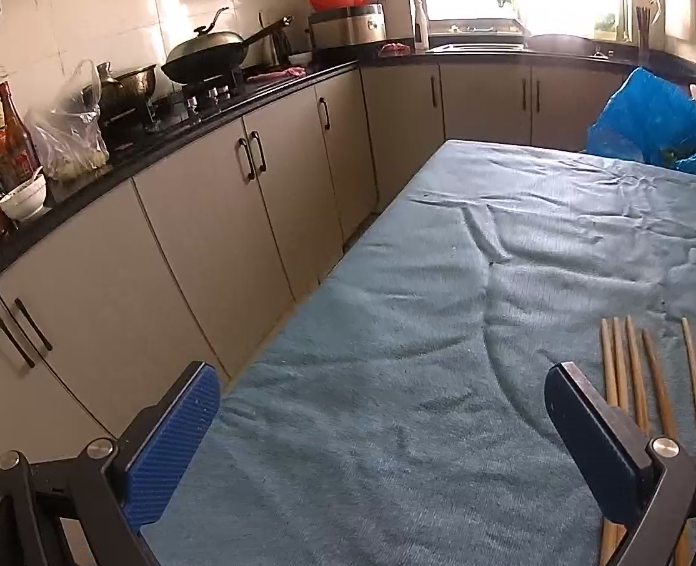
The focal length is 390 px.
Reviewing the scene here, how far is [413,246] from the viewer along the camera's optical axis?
1.241 ft

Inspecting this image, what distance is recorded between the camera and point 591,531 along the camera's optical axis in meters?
0.144

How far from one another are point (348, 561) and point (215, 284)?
0.954 metres

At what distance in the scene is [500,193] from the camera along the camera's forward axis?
1.448 feet

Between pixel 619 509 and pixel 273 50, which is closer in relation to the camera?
pixel 619 509

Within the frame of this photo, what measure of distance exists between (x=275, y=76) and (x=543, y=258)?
1.264 metres

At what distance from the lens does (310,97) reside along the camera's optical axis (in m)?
1.234

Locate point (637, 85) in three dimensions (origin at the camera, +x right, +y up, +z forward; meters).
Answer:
(0.600, 0.405, 0.554)

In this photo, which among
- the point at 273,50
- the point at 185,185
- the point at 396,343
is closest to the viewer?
the point at 396,343

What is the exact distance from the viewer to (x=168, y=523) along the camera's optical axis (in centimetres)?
18.6

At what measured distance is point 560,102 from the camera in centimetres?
117.6

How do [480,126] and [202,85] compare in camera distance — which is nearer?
[202,85]

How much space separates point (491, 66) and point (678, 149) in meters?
0.852

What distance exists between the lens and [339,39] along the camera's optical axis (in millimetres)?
1385

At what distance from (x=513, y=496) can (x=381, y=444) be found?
8.5cm

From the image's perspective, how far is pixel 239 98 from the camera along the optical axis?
1030mm

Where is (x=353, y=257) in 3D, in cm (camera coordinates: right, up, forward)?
(0.5, 2.4, 37.7)

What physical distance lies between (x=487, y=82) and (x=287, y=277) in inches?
41.91

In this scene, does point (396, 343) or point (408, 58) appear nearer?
point (396, 343)

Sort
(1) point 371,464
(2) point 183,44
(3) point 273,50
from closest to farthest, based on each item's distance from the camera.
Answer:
(1) point 371,464 < (2) point 183,44 < (3) point 273,50

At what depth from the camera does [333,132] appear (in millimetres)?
1412

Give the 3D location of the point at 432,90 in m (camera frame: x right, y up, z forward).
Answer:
(0.333, 0.780, 1.400)

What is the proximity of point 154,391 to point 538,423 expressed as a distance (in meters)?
0.941
